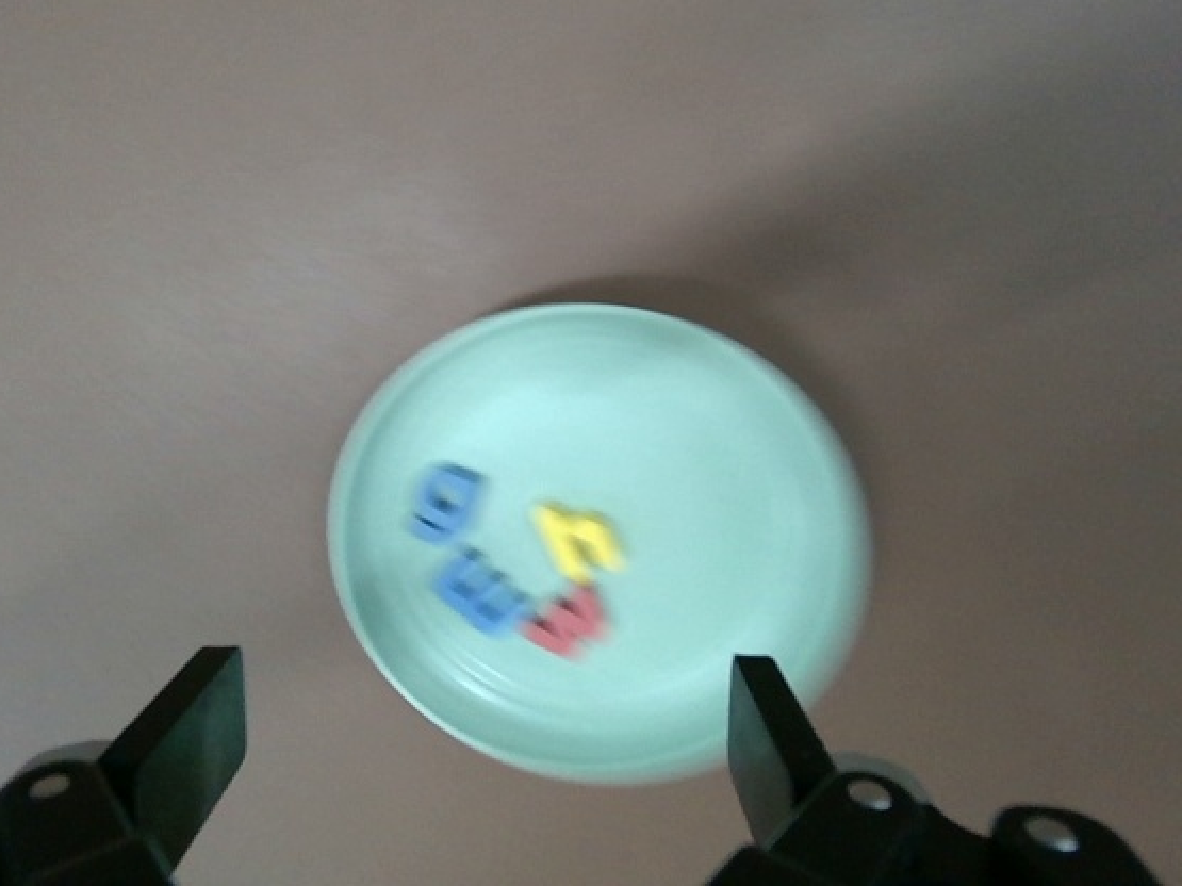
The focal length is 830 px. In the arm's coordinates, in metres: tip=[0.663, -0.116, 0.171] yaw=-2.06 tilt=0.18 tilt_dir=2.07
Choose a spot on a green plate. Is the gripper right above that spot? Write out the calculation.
Green plate: pixel (697, 533)
Spot straight below the gripper: (556, 441)
Gap right in the picture ≈ 0.056 m
Gap up in the picture ≈ -0.038 m
Picture right, in the arm's axes = (cos(yaw), sin(yaw)) = (cos(-2.06), sin(-2.06)) = (-0.470, -0.883)
Picture up, in the arm's axes = (-sin(yaw), cos(yaw)) = (0.883, -0.470)
Move = gap right * picture right + gap up * picture up = 0.056 * (-0.470, -0.883) + (-0.038) * (0.883, -0.470) = (-0.060, -0.032) m
New position = tip + move = (0.663, -0.116) + (-0.060, -0.032) = (0.603, -0.148) m
Length of the move = sqrt((-0.060)^2 + (-0.032)^2) = 0.068 m
Lined up (within 0.02 m)? 0.068 >= 0.02, so no
